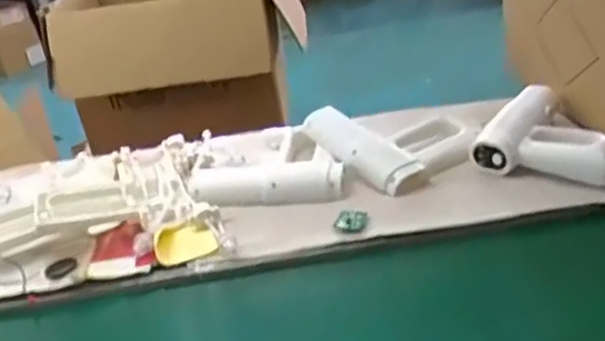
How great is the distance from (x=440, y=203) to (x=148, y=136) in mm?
996

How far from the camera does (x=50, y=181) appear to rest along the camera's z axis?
1.030 meters

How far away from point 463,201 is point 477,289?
0.107 meters

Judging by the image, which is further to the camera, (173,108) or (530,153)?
(173,108)

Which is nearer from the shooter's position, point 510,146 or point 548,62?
point 510,146

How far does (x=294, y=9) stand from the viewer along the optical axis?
1704 mm

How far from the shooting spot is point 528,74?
1110 mm

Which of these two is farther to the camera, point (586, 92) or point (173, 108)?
point (173, 108)

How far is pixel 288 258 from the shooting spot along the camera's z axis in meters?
0.820

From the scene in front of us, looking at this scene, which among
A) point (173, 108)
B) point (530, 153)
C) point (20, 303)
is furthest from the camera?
point (173, 108)

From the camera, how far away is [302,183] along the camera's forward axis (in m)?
0.917

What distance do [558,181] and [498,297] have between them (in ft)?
0.568

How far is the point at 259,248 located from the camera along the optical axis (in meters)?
0.825

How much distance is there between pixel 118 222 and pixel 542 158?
1.807ft

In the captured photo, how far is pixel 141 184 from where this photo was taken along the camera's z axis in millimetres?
942

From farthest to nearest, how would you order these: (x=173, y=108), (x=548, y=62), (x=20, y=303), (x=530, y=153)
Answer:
(x=173, y=108)
(x=548, y=62)
(x=530, y=153)
(x=20, y=303)

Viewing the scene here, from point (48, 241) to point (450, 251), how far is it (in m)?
0.498

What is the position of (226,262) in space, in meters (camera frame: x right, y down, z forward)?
(-0.089, 0.107, 0.818)

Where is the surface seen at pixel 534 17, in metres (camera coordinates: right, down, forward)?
(0.349, -0.230, 1.028)

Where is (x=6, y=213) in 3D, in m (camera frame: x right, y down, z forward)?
(-0.367, 0.053, 0.880)

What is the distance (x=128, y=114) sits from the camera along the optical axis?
166.8 cm

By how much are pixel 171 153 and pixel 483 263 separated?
0.491 m

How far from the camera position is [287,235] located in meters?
0.842
